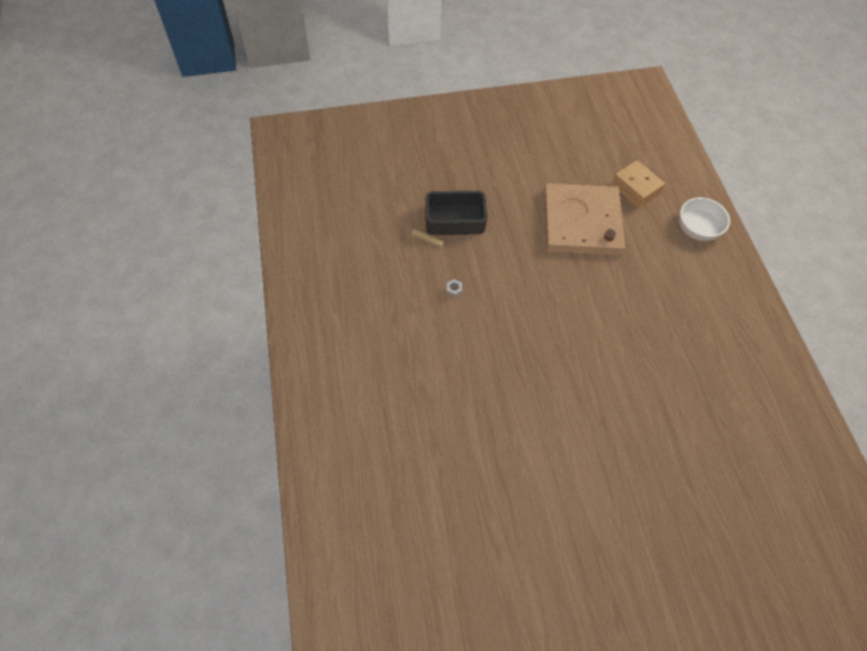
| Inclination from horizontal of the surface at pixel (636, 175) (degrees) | 1 |
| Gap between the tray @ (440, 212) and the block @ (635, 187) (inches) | 9.9 |
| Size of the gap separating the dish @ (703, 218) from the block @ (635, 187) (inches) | 2.0 |
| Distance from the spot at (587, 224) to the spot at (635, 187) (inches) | 4.8 |
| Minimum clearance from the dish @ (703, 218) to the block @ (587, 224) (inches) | 4.1 |
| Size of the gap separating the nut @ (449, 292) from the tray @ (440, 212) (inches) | 4.1 |
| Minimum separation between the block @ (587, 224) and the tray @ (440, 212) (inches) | 4.3 |
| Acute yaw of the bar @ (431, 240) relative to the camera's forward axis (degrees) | 66 |
